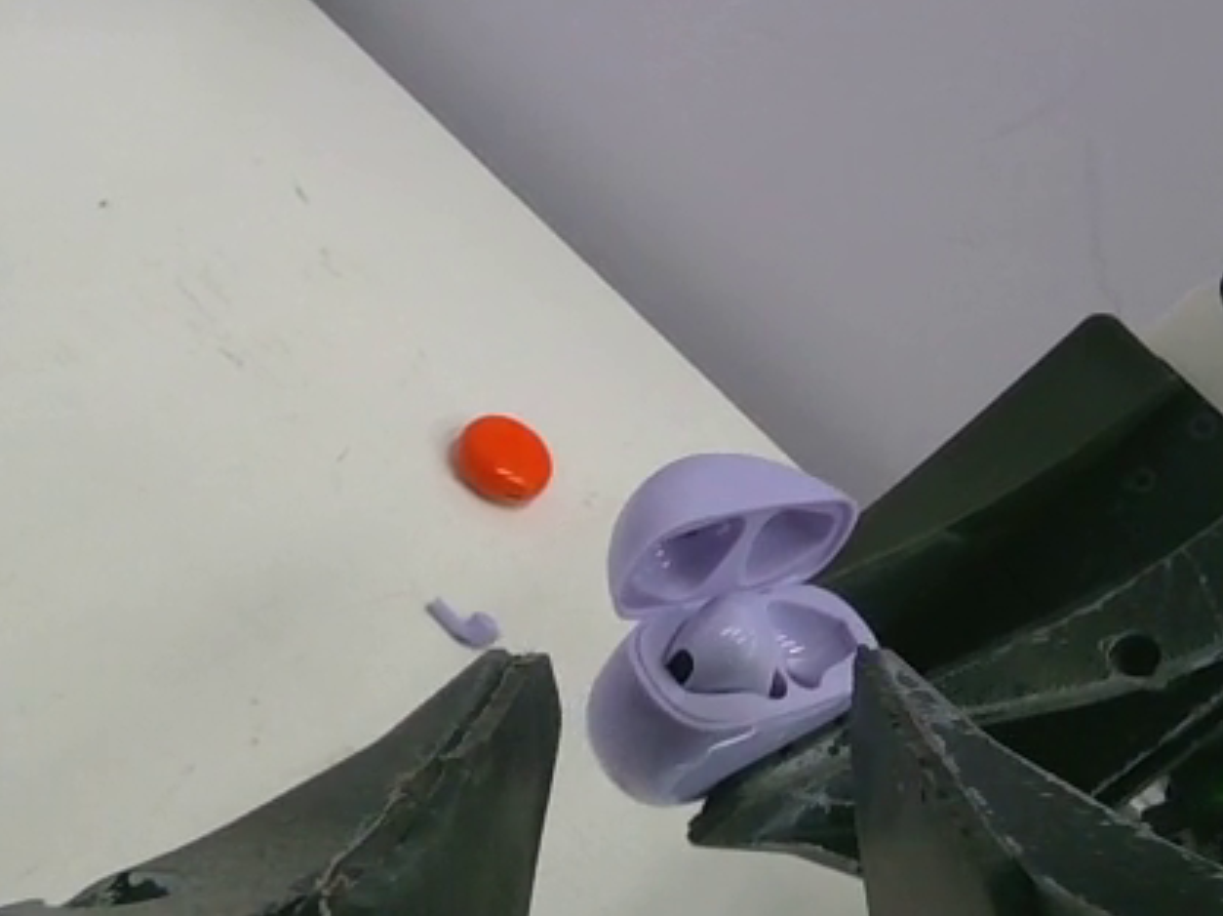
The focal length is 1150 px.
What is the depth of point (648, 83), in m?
0.739
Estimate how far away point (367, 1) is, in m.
0.803
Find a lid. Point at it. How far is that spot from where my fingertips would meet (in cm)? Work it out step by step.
Where the fingertips would meet: at (695, 674), depth ≈ 14.9 cm
Lid: at (715, 525), depth ≈ 16.4 cm
Ahead = object depth - fingertip depth = 16.4 - 14.9 = 1.5 cm
Right of the fingertips ≈ 0.3 cm
Down from the fingertips ≈ -1.9 cm
Distance = √(ahead² + right² + down²) = √(1.5² + 0.3² + (-1.9)²) = 2.4 cm
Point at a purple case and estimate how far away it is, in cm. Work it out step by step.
Location: (735, 662)
Opposite edges: (716, 782), (760, 460)
Size in the image = √((760 - 716)² + (782 - 460)²) = 325 px
True size ≈ 4.7 cm
Distance from the camera = focal length · true size / size in the image = 1150 · 4.7 / 325 = 16.6 cm
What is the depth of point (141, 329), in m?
0.508
